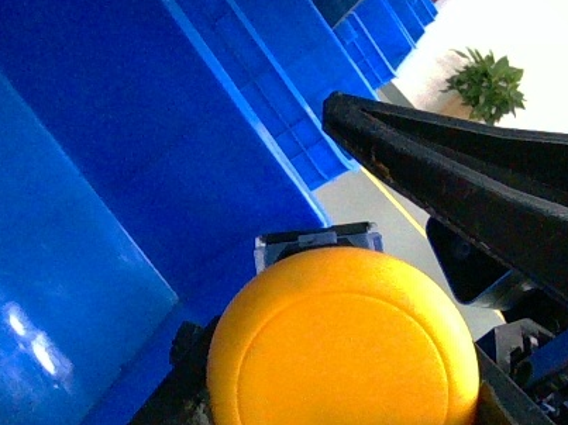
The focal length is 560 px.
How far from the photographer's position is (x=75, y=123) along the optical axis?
18.52 inches

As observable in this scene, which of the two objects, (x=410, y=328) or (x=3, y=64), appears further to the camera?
(x=3, y=64)

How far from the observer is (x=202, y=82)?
41.9 cm

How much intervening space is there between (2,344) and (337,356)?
1.187ft

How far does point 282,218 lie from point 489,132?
12.82 inches

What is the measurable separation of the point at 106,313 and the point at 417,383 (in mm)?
402

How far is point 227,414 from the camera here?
7.4cm

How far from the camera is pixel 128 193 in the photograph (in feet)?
1.583

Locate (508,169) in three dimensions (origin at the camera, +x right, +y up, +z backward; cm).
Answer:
(5.1, 1.0, -12.8)

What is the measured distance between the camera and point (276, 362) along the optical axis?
0.245 ft

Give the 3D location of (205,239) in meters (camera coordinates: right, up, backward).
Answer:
(-0.067, -0.023, -0.477)

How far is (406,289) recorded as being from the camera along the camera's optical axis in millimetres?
77

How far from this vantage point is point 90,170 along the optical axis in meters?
0.485

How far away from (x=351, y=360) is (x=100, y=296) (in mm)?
402

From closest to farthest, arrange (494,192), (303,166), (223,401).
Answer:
(223,401)
(494,192)
(303,166)

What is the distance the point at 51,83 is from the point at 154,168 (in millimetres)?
110

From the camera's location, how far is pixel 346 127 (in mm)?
126

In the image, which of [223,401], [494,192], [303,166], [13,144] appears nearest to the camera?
[223,401]

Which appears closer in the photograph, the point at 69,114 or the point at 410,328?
the point at 410,328

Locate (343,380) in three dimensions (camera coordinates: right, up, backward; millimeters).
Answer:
(8, -22, -75)

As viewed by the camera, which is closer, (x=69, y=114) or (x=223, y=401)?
(x=223, y=401)

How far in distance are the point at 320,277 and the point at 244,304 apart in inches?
0.44

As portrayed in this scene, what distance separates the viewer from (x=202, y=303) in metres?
0.469
